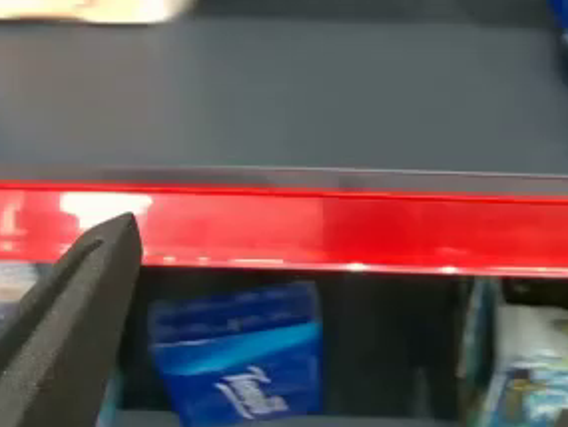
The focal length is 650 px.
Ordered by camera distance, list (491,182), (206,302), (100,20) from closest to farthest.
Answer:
(491,182) → (100,20) → (206,302)

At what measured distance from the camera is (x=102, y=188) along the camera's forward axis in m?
0.318

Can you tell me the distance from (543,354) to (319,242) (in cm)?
25.8

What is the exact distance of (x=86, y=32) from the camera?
0.408 meters

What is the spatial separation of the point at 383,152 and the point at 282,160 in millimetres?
48

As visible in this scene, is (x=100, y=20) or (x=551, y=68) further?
(x=100, y=20)

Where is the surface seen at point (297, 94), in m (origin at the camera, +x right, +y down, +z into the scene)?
(0.008, -0.062, 0.350)

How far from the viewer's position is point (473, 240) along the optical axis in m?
0.301

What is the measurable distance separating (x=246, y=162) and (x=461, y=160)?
10.0 cm

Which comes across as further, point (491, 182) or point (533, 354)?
point (533, 354)

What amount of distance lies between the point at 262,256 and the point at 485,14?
0.701 ft

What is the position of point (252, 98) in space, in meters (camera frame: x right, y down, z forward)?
(-0.016, -0.059, 0.349)

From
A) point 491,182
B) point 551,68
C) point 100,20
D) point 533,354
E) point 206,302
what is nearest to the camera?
point 491,182

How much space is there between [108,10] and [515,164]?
254 mm

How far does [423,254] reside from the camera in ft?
0.999

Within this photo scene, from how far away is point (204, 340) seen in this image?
56.6cm

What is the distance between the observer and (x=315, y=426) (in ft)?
2.174

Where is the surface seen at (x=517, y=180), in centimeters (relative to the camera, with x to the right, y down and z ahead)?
(10.7, -1.5, 29.2)

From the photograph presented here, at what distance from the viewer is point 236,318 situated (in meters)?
0.575

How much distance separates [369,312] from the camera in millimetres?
745

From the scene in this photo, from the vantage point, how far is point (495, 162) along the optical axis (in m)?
0.300

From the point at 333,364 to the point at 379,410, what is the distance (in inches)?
2.85
